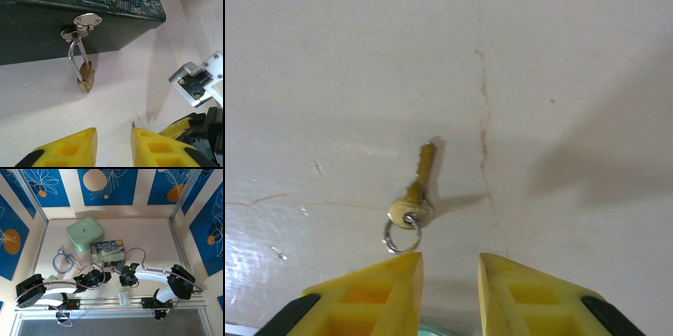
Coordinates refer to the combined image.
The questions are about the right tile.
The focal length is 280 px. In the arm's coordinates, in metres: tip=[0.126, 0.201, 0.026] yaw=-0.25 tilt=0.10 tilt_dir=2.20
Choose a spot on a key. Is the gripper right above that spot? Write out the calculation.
Key: pixel (415, 191)
Spot straight below the gripper: (453, 242)
Gap right in the image ≈ -0.014 m
Gap up in the image ≈ 0.022 m
Image right, in the arm's axes = (cos(yaw), sin(yaw)) = (cos(-0.25), sin(-0.25)) = (0.969, -0.247)
Image up, in the arm's axes = (-sin(yaw), cos(yaw)) = (0.247, 0.969)
Move = gap right × image right + gap up × image up = -0.014 × (0.969, -0.247) + 0.022 × (0.247, 0.969) = (-0.008, 0.025) m
New position = tip + move = (0.126, 0.201) + (-0.008, 0.025) = (0.118, 0.226) m
Distance to move = √((-0.008)² + 0.025²) = 0.026 m
Lined up (within 0.02 m)? 0.026 ≥ 0.02, so no
